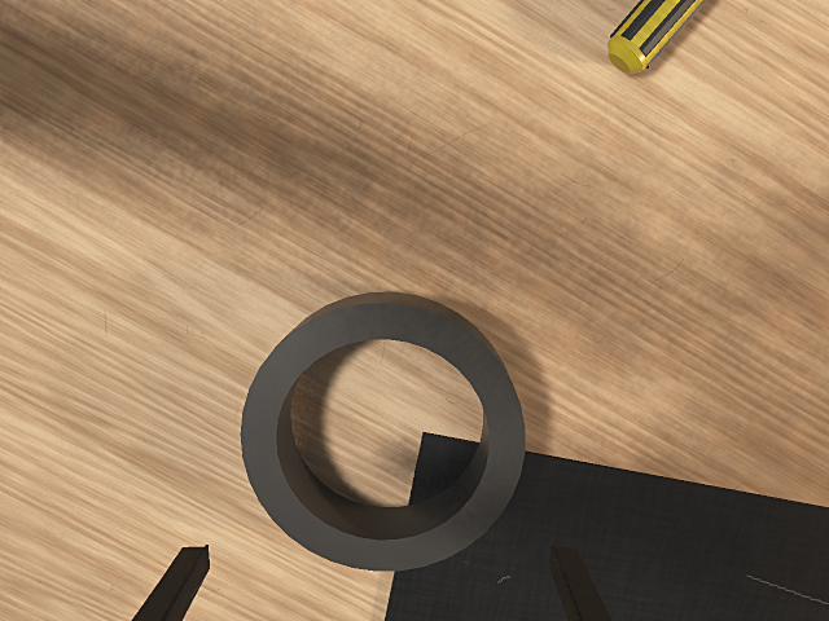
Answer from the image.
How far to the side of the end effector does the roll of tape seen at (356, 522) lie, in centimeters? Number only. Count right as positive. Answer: -1.3
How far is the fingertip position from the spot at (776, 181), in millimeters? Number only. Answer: 191
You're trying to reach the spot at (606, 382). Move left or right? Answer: right
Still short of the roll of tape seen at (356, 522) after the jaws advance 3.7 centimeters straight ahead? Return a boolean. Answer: True
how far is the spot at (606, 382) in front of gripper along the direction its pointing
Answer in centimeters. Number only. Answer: 8.6
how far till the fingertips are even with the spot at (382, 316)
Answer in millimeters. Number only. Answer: 62
